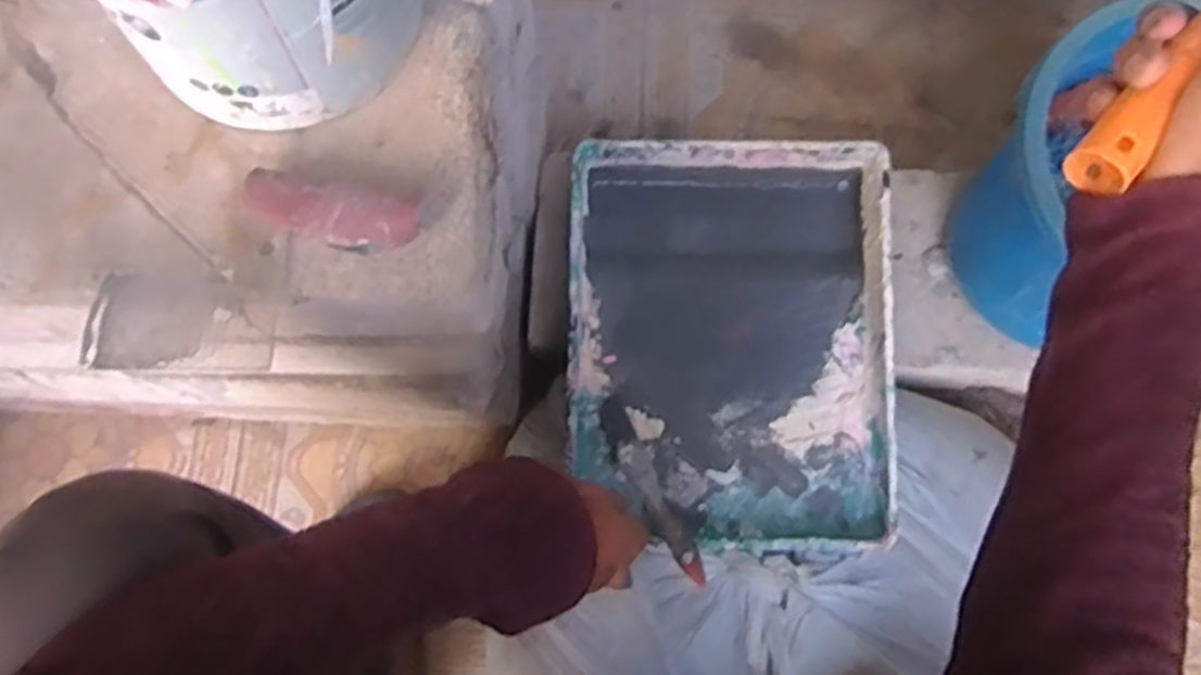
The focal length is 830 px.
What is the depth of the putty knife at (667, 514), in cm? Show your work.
Edge pixels: (624, 445), (704, 582)
Physical size across the view ≈ 13.5 cm
Size in the image = √((704 − 624)² + (582 − 445)²) = 159 px
Depth = focal length × physical size ÷ size in the image = 830 × 13.5 ÷ 159 = 70.5 cm
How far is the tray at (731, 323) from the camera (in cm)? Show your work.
Edge pixels: (731, 140), (731, 548)
Physical size across the view ≈ 36.4 cm
Size in the image = 548 − 140 = 408 px
Depth = focal length × physical size ÷ size in the image = 830 × 36.4 ÷ 408 = 74.0 cm
